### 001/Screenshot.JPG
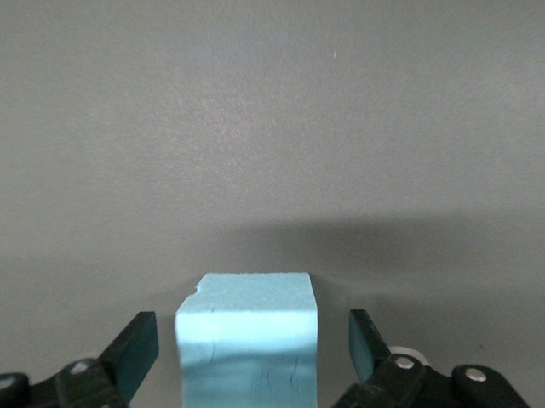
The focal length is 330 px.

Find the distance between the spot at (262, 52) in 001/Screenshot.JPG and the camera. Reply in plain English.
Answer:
179 millimeters.
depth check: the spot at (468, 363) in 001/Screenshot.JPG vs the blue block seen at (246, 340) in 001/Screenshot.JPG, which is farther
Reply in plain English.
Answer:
Farther: the spot at (468, 363) in 001/Screenshot.JPG
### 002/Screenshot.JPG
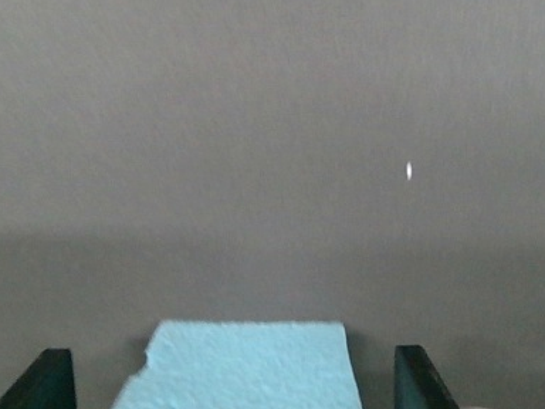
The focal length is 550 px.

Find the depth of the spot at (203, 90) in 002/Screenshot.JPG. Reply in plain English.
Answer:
166 millimeters or so.
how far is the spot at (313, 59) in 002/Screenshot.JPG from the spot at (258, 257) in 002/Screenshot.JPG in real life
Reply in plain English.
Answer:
Estimated: 63 millimeters.
